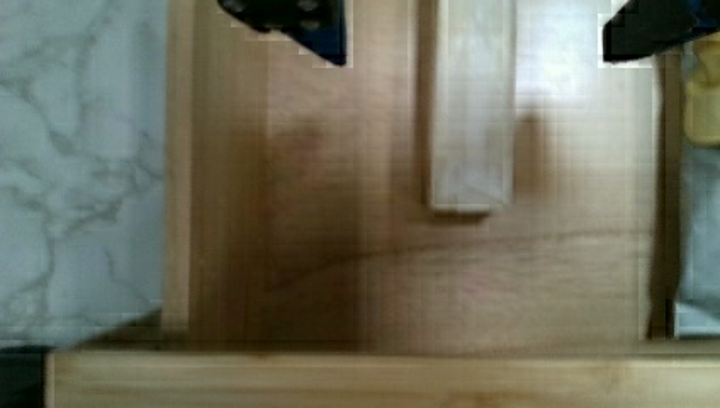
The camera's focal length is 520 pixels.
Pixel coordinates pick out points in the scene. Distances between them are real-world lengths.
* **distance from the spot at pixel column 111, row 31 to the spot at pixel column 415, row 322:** 8.5 in
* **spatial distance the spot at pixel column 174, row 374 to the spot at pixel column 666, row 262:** 7.8 in
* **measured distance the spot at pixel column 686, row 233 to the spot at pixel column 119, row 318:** 10.6 in
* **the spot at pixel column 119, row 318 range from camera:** 10.8 in
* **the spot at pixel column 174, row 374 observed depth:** 5.4 in
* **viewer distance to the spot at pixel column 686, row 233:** 8.1 in
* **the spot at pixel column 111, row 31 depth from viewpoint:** 10.9 in
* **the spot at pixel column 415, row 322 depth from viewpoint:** 9.1 in
